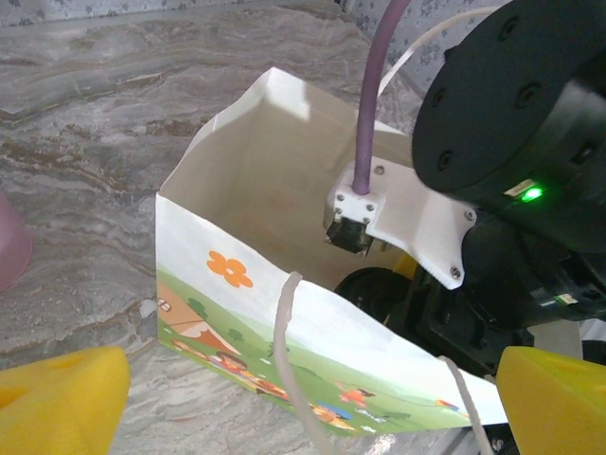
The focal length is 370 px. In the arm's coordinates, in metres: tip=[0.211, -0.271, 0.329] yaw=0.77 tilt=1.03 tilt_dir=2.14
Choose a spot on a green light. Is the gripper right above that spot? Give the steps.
Green light: pixel (533, 193)
Spot straight below the gripper: (204, 429)
Error right in the image ≈ 0.047 m
Error up in the image ≈ 0.040 m
Image right, in the arm's axes = (cos(yaw), sin(yaw)) = (cos(0.77), sin(0.77)) = (0.718, 0.696)
Image up, in the arm's axes = (-sin(yaw), cos(yaw)) = (-0.696, 0.718)
Move = error right * image right + error up * image up = 0.047 * (0.718, 0.696) + 0.040 * (-0.696, 0.718) = (0.006, 0.061) m
Target = tip + move = (0.211, -0.271) + (0.006, 0.061) = (0.217, -0.210) m
Length of the move = sqrt(0.006^2 + 0.061^2) = 0.061 m
Lined up (within 0.02 m)? 0.061 >= 0.02, so no
